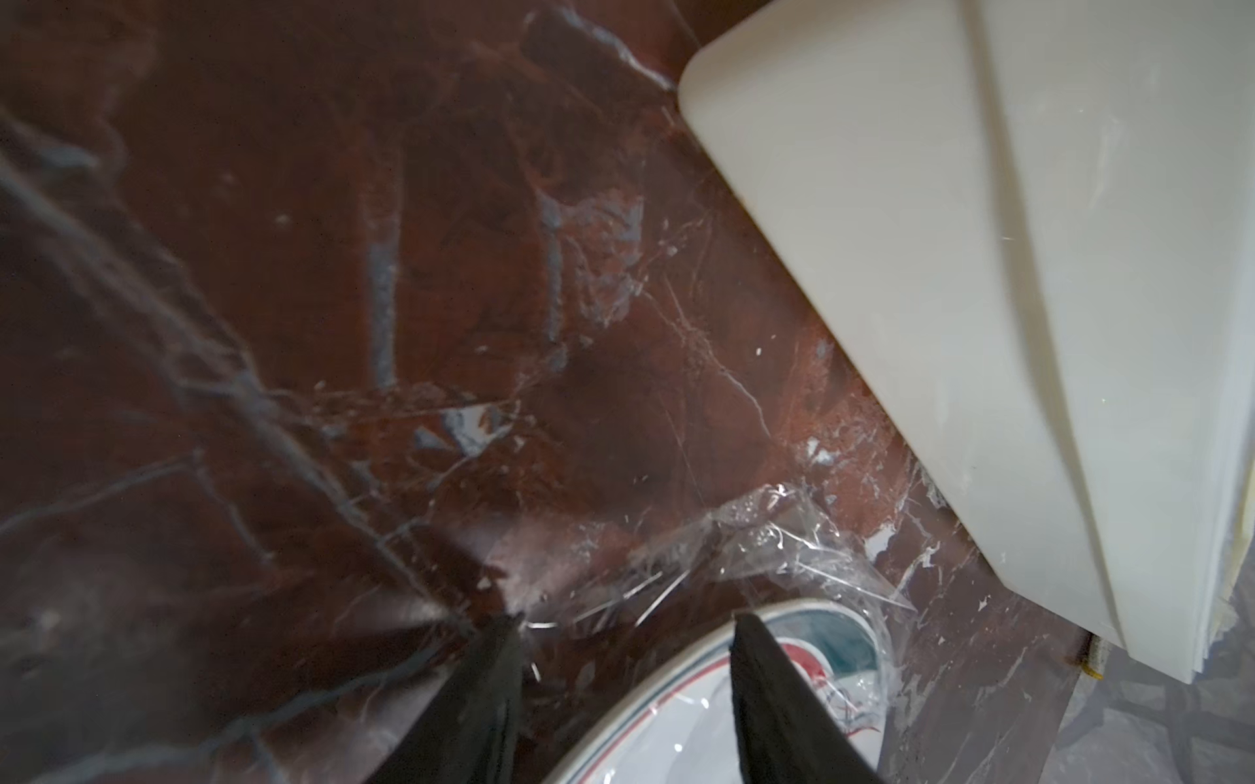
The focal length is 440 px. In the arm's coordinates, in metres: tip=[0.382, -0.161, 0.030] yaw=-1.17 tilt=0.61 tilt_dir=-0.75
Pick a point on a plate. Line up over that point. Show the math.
Plate: at (686, 713)
Going straight down, the gripper lands at: (588, 592)
Gap right in the image ≈ 0.024 m
Gap up in the image ≈ -0.040 m
Image right, in the arm's axes = (cos(yaw), sin(yaw)) = (cos(-1.17), sin(-1.17)) = (0.390, -0.921)
Image up, in the arm's axes = (-sin(yaw), cos(yaw)) = (0.921, 0.390)
Move = gap right × image right + gap up × image up = 0.024 × (0.390, -0.921) + (-0.040) × (0.921, 0.390) = (-0.027, -0.038) m
New position = tip + move = (0.382, -0.161) + (-0.027, -0.038) = (0.355, -0.199) m
Length of the move = √((-0.027)² + (-0.038)²) = 0.047 m
Lined up before moving (within 0.02 m)? 0.047 ≥ 0.02, so no
